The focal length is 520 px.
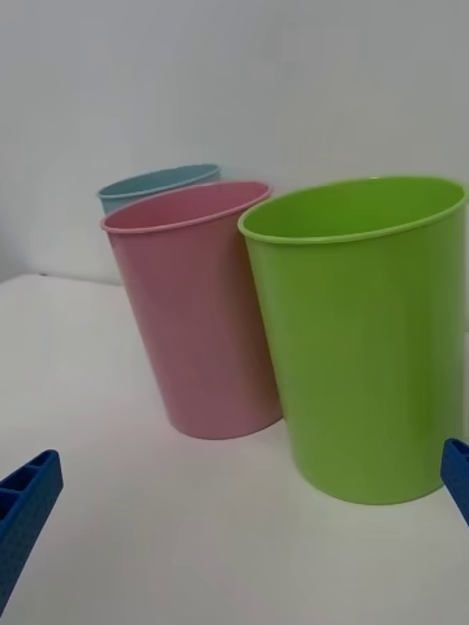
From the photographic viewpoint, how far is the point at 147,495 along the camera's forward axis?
453 millimetres

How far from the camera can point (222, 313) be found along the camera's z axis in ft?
1.46

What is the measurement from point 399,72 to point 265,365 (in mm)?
330

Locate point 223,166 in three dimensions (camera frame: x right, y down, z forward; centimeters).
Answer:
(-1.5, -20.3, 71.2)

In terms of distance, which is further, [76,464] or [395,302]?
[76,464]

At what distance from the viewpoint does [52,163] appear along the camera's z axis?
95.1 centimetres

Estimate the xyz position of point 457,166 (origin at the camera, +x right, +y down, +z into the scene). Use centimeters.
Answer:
(23.2, -15.3, 52.5)

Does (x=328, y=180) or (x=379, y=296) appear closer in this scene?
(x=379, y=296)

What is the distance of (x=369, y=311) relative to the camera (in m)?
0.32

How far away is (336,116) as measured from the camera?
58.0 centimetres

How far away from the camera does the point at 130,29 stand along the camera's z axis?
704 mm

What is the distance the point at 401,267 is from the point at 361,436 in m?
0.13

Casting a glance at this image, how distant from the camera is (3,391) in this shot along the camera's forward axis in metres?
0.69

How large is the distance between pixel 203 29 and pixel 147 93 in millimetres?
138

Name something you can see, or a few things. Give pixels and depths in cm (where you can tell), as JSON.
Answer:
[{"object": "lime green bin", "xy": [369, 331], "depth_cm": 32.3}, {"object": "light blue bin", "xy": [158, 182]}, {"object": "pink bin", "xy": [202, 304], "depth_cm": 43.8}]

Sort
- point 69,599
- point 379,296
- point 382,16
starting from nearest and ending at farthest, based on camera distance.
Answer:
point 379,296 → point 69,599 → point 382,16

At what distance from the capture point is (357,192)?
432mm

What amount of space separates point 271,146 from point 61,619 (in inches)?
21.46
